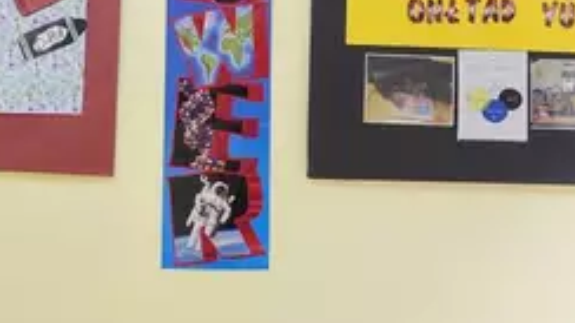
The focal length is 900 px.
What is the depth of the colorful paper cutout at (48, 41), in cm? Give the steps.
Edges: (19, 49), (87, 24)
Actual span ≈ 20.9 cm
Span in pixels = √((87 - 19)² + (49 - 24)²) = 72 px
Distance = focal length · actual span / span in pixels = 900 · 20.9 / 72 = 261.2 cm
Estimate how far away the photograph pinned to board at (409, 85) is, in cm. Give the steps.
Edges: (363, 89), (455, 89)
Actual span ≈ 26.1 cm
Span in pixels = 455 - 363 = 92 px
Distance = focal length · actual span / span in pixels = 900 · 26.1 / 92 = 255.3 cm
